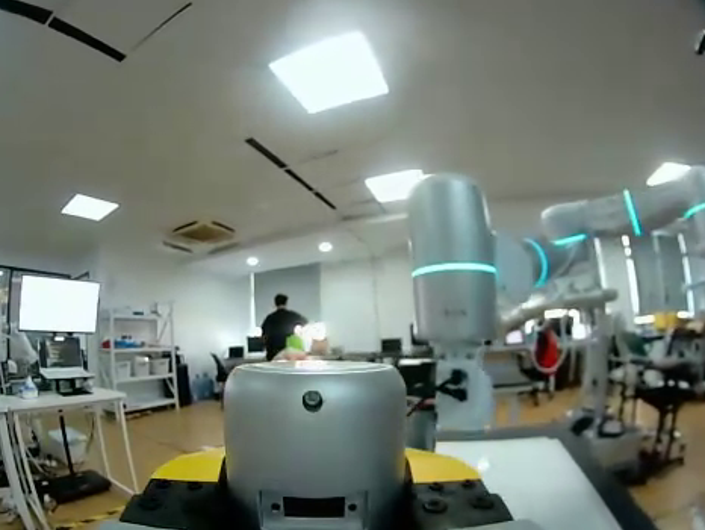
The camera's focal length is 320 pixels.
At what distance from the camera does the surface at (x=587, y=394) appear? Measure in meters.
1.66

What is the true 3D distance from the surface at (x=350, y=156) to the surface at (x=587, y=394)? Measure in meters.
2.78

Distance from camera to the surface at (x=130, y=226): does it exceed 2 meters? Reply YES or NO.
YES.

What's the distance to the surface at (x=96, y=215) from the camera position? Measure in meters.
2.94

does the surface at (x=91, y=205) sit closer to the lens than the surface at (x=259, y=127) does
Reply YES or NO.
NO.

Can you tell how far the surface at (x=350, y=156) is from the camera? Measure in meters.
2.91

What is the Euclidean distance between the surface at (x=498, y=202) and the surface at (x=96, y=215)? Measure in meters.
5.07

